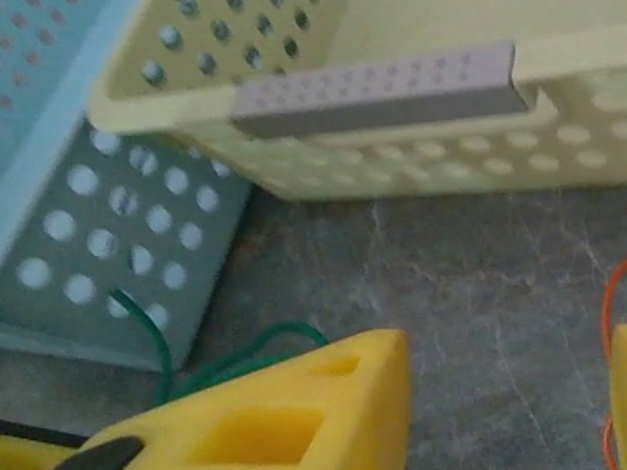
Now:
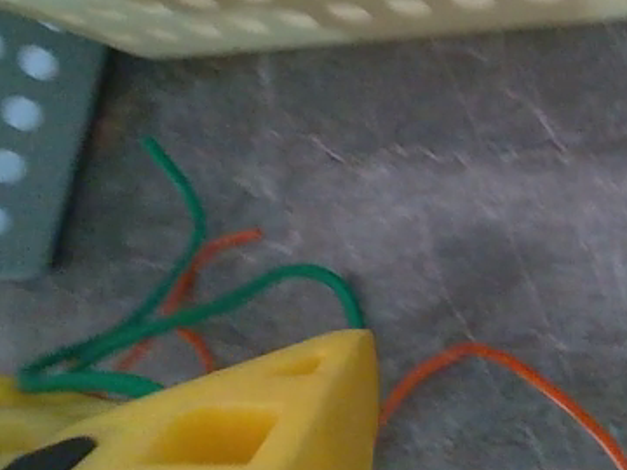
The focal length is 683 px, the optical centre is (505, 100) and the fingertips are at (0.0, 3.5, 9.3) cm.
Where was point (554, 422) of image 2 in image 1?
out of view
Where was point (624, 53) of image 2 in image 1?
out of view
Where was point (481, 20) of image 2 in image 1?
[547, 179]
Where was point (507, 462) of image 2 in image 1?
out of view
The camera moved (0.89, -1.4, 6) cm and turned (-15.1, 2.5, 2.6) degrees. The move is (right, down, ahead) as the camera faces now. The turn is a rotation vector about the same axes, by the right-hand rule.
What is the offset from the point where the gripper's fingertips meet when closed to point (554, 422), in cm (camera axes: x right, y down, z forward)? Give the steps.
Same point in image 1: out of view, so can't triangulate
Estimated depth ≈ 13.0 cm
Right of the camera = (x − centre x) × depth / focal length = (554 − 505) × 13.0 / 683 = 0.9 cm
Down from the camera = (y − centre y) × depth / focal length = (422 − 100) × 13.0 / 683 = 6.1 cm
Offset = (right, down, depth) − fingertips = (0.9, 6.1, 13.0) − (0.0, 3.5, 9.3) = (0.9, 2.6, 3.7) cm
If I closed now, would that point be between the fingertips? no
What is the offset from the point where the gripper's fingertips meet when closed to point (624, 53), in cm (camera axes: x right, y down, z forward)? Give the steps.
Same point in image 1: out of view, so can't triangulate
Estimated depth ≈ 14.6 cm
Right of the camera = (x − centre x) × depth / focal length = (624 − 505) × 14.6 / 683 = 2.5 cm
Down from the camera = (y − centre y) × depth / focal length = (53 − 100) × 14.6 / 683 = -1.0 cm
Offset = (right, down, depth) − fingertips = (2.5, -1.0, 14.6) − (0.0, 3.5, 9.3) = (2.5, -4.5, 5.3) cm
If I closed now, would that point be between the fingertips? no
